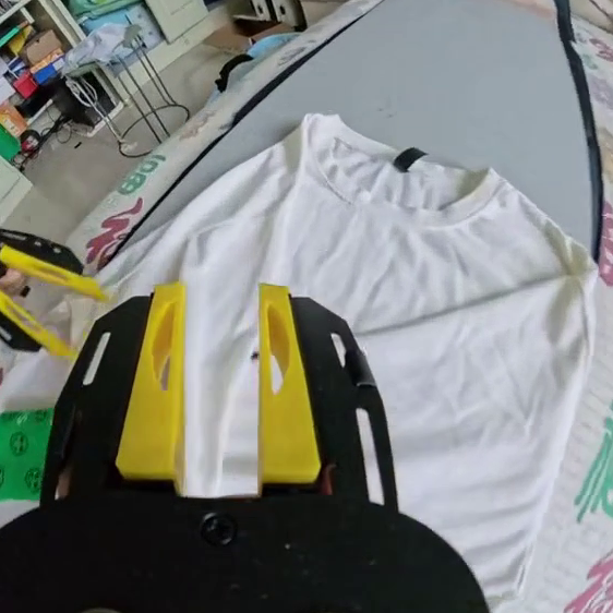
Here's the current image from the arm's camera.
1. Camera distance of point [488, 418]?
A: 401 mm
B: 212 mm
B
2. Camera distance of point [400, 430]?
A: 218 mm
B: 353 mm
A
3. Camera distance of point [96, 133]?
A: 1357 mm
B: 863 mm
A
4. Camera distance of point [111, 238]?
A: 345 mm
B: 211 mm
A
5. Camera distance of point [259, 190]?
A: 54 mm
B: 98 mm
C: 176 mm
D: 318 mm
D
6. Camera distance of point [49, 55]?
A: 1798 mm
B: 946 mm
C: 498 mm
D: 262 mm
B
